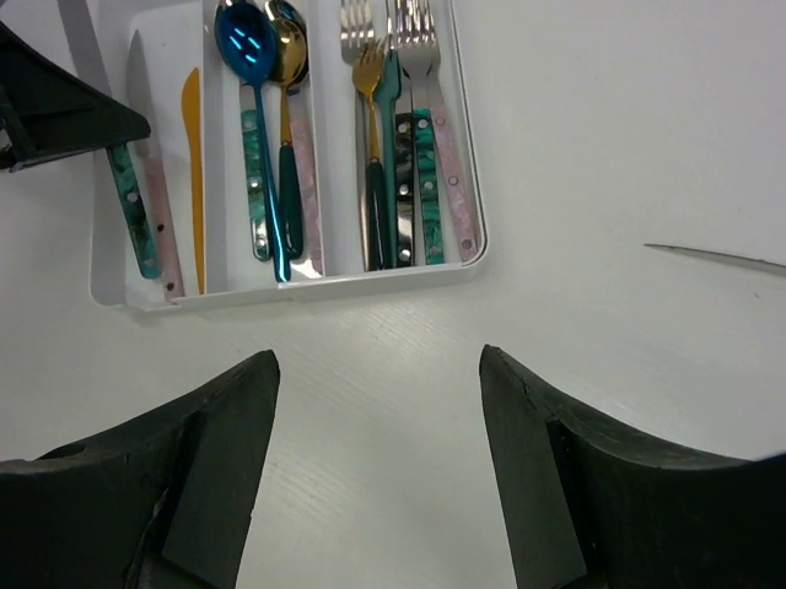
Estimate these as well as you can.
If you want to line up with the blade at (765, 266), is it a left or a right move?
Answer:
right
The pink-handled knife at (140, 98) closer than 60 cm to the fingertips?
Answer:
yes
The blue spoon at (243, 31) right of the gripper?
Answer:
no
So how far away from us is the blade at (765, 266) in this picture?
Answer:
~31.6 cm
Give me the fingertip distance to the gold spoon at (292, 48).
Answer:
~29.8 cm
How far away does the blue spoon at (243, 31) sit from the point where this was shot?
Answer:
~34.7 cm
